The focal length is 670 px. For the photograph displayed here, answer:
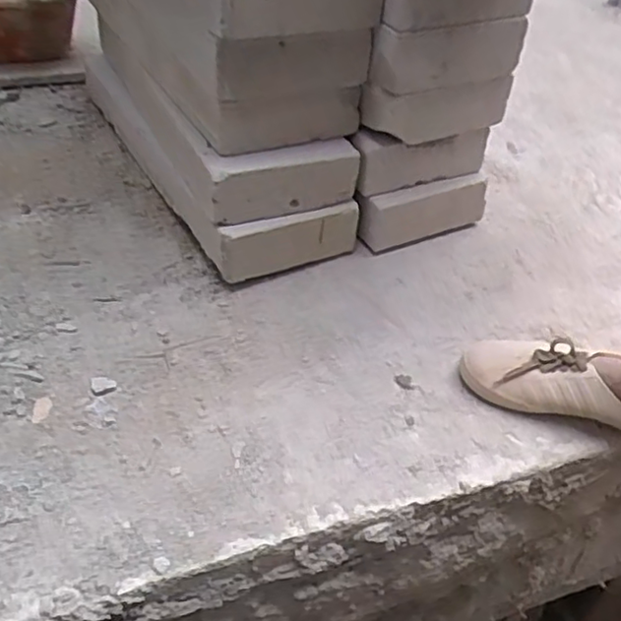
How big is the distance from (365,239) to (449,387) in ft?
0.929

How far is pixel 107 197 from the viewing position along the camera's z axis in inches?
42.35

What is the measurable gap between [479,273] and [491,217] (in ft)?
0.512

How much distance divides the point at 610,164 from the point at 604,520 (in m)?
0.674

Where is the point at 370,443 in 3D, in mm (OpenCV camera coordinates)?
(67, 148, 744)

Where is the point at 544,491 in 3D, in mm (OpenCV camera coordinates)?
(276, 214, 775)

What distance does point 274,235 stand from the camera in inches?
35.17

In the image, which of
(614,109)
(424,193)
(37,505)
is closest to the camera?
(37,505)

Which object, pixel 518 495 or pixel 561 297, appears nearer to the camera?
pixel 518 495

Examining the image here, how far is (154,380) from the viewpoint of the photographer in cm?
80.3

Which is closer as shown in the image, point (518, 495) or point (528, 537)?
point (518, 495)

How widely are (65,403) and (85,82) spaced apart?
84.4 cm

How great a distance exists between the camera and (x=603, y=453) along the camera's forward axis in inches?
30.42

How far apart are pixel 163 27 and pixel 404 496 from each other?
2.075 ft

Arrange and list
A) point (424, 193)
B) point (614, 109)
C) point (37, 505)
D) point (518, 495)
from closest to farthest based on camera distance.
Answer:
1. point (37, 505)
2. point (518, 495)
3. point (424, 193)
4. point (614, 109)

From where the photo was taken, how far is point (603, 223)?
1.107 m

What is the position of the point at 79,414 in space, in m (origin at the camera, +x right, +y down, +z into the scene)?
(-0.257, 0.117, 0.763)

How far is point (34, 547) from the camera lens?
0.646m

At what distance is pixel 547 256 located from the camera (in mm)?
1003

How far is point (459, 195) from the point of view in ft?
3.297

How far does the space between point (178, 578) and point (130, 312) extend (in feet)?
1.202

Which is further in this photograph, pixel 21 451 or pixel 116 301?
pixel 116 301

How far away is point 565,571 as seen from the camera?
0.986 metres
